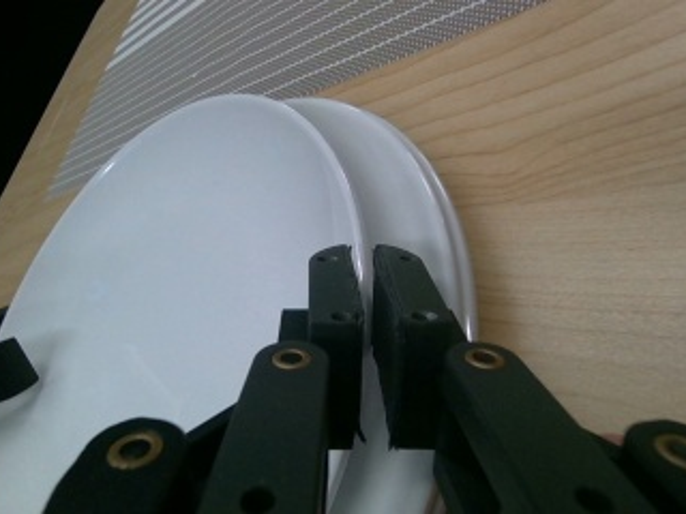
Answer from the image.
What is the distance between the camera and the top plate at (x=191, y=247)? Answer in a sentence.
From the viewpoint of this photo, the top plate at (x=191, y=247) is 19.4 cm away.

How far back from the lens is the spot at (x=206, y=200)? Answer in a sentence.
The estimated depth of the spot at (x=206, y=200) from the camera is 19.1 cm.

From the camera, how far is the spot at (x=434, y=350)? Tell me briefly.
The depth at the spot at (x=434, y=350) is 7.7 cm.

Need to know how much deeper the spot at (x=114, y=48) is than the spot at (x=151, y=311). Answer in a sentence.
The range offset of the spot at (x=114, y=48) beyond the spot at (x=151, y=311) is 27.9 cm.

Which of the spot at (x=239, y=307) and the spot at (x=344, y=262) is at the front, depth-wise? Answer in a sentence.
In the comparison between the spot at (x=239, y=307) and the spot at (x=344, y=262), the closer to the camera is the spot at (x=344, y=262).

